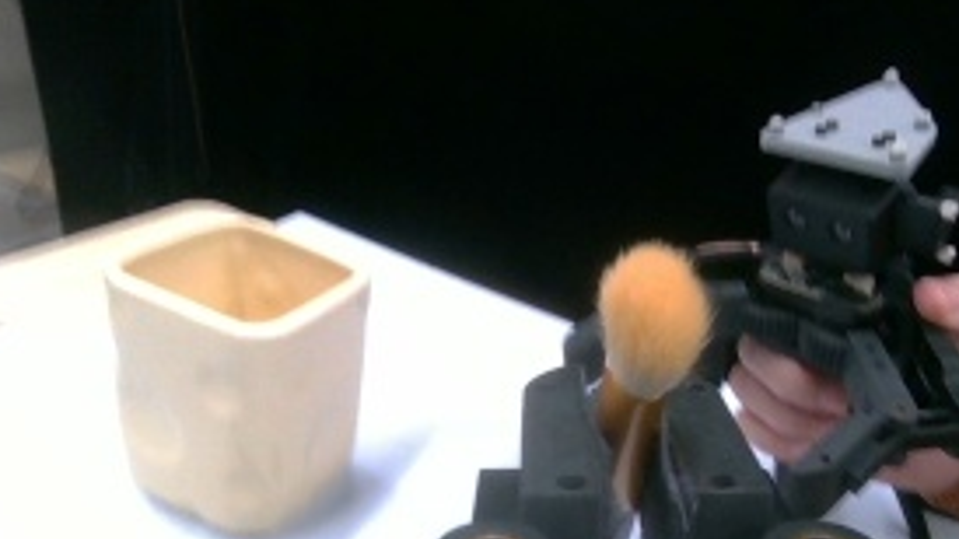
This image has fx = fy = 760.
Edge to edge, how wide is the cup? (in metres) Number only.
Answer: 0.095
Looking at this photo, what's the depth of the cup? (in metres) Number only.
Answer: 0.354
